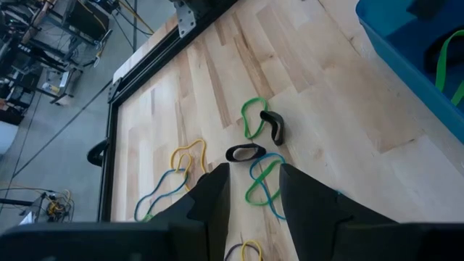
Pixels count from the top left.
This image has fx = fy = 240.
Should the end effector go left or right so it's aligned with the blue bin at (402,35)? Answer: Right.
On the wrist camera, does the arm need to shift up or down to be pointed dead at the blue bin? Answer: Up.
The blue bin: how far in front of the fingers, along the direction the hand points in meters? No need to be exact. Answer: Approx. 0.20 m.
